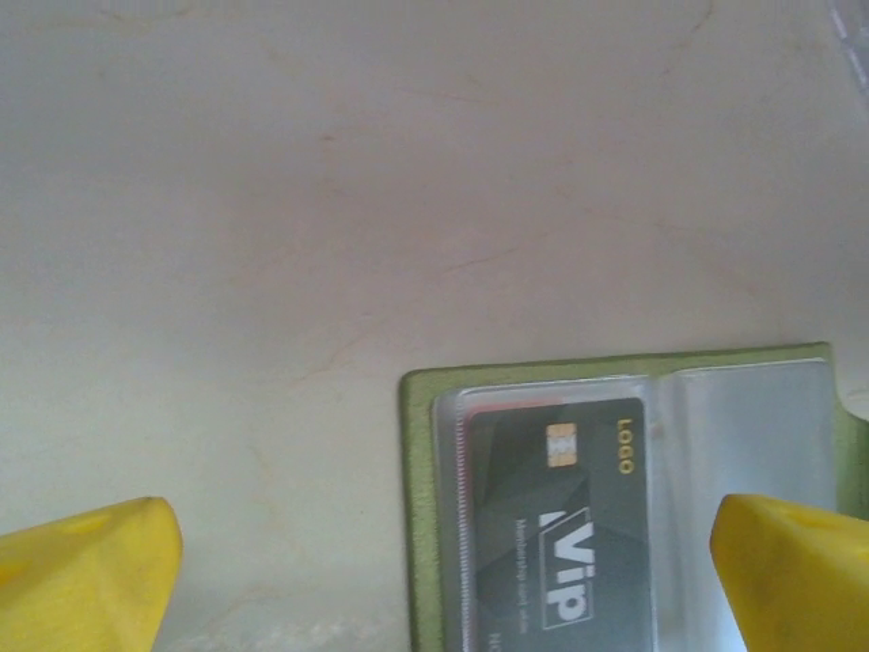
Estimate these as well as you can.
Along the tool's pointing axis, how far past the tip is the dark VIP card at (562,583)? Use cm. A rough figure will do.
Looks like 3 centimetres.
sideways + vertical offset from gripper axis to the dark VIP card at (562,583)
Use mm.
It's 32 millimetres right and 49 millimetres down.
